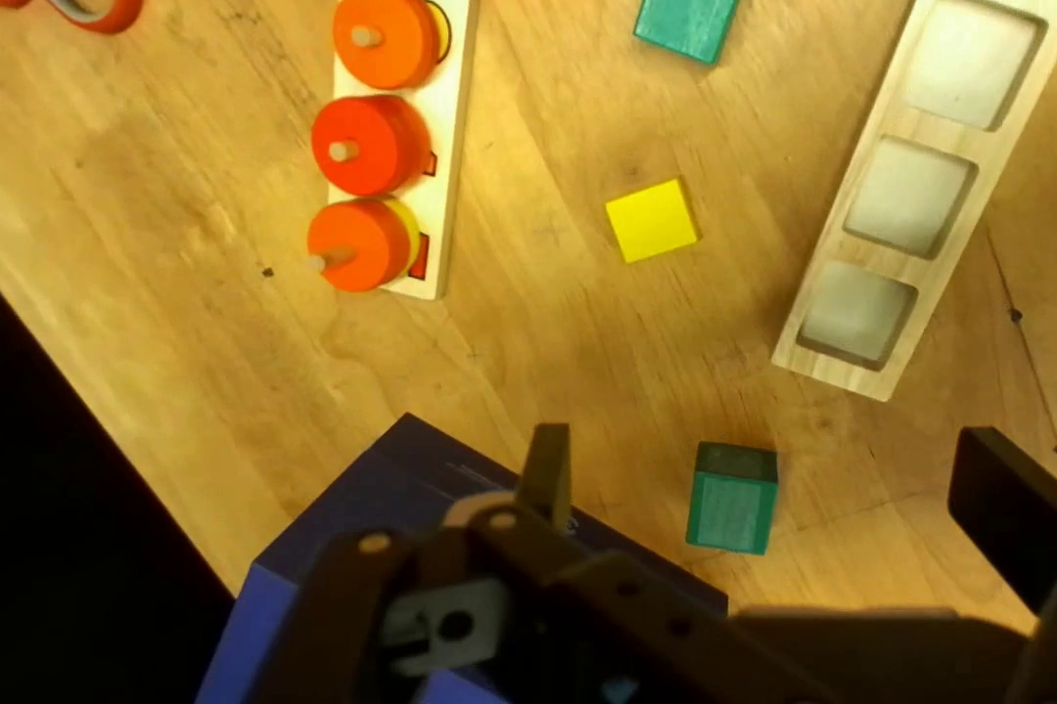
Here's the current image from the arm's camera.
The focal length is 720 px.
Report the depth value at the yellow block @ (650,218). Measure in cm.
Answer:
That's 29.7 cm.
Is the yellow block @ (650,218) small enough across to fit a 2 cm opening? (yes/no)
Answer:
no
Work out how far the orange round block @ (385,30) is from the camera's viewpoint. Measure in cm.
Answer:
I'd estimate 26.5 cm.
